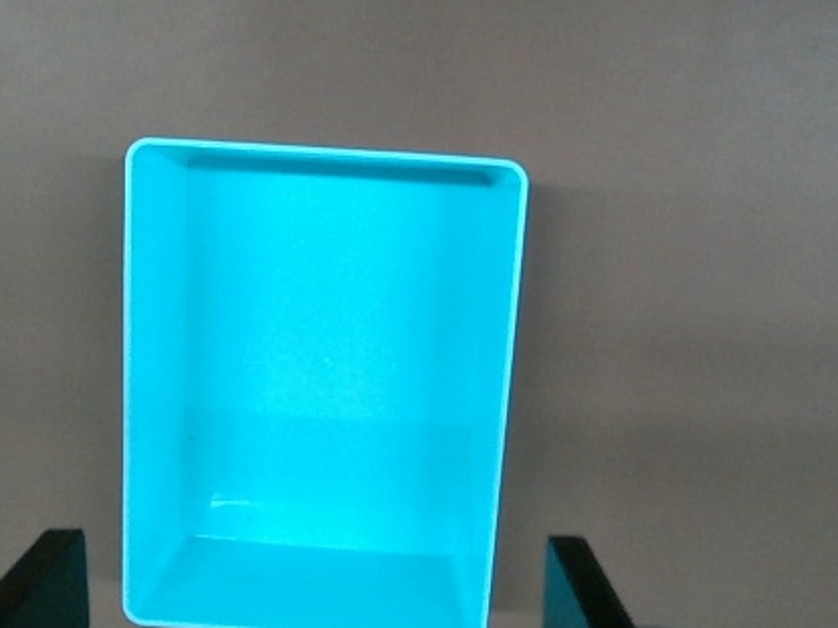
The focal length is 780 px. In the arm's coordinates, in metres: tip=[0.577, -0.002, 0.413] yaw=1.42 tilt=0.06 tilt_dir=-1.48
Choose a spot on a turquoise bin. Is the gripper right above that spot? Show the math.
Turquoise bin: at (322, 295)
Spot straight below the gripper: (384, 277)
Offset right in the image ≈ -0.046 m
Offset up in the image ≈ -0.013 m
Image right, in the arm's axes = (cos(yaw), sin(yaw)) = (cos(1.42), sin(1.42)) = (0.150, 0.989)
Image up, in the arm's axes = (-sin(yaw), cos(yaw)) = (-0.989, 0.150)
Move = offset right × image right + offset up × image up = -0.046 × (0.150, 0.989) + (-0.013) × (-0.989, 0.150) = (0.006, -0.047) m
Goal = tip + move = (0.577, -0.002) + (0.006, -0.047) = (0.583, -0.049) m
Length of the move = √(0.006² + (-0.047)²) = 0.047 m
Lined up (within 0.02 m)? 0.047 ≥ 0.02, so no
